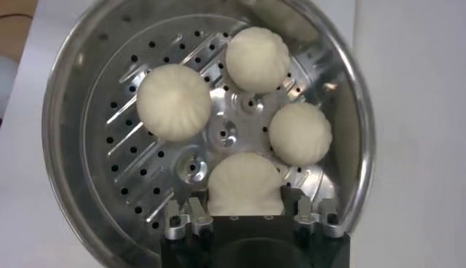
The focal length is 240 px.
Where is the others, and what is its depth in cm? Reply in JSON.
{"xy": [173, 101], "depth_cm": 21.2}
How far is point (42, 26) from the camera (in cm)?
35.9
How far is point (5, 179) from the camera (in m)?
0.33
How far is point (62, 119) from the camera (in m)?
0.17
